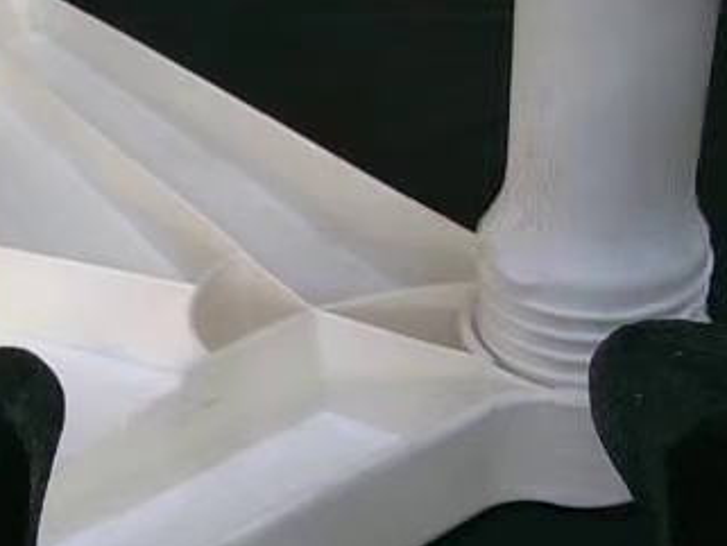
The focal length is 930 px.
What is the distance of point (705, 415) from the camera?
0.084 m

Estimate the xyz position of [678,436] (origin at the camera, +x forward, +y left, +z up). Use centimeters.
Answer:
(8.8, -2.9, -1.5)

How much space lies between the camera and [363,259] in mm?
279

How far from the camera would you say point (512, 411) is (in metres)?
0.217

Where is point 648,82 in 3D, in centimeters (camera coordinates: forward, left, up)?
(18.5, -5.5, 3.7)

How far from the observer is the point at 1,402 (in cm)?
8.3

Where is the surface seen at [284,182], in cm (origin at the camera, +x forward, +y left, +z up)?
(31.0, 2.7, 3.0)

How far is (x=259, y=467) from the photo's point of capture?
215 mm

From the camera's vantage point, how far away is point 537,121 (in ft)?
0.649

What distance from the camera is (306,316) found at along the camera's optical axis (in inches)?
9.05

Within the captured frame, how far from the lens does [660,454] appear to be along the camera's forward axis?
0.091 meters

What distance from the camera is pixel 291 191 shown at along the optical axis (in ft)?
1.008

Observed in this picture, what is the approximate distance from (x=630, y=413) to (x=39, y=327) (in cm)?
21.1
